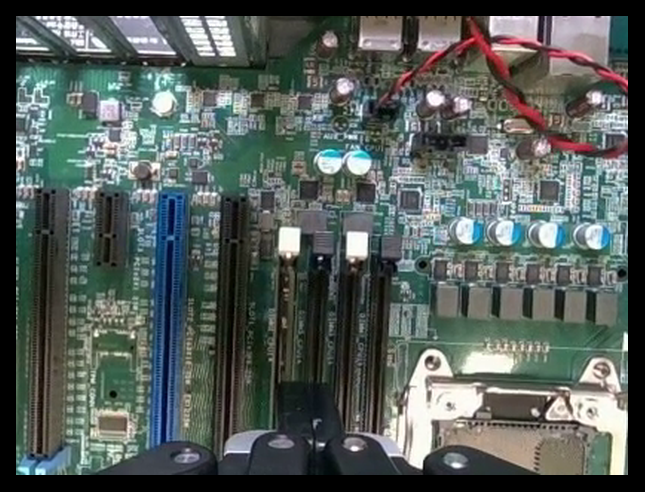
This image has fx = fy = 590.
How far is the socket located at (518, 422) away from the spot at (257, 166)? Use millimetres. 121
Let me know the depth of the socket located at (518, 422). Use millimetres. 203
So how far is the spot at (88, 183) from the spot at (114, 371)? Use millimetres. 65
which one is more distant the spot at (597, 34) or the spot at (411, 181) spot at (411, 181)
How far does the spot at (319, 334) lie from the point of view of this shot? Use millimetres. 196
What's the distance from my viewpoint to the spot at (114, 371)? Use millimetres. 194
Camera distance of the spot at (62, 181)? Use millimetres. 189
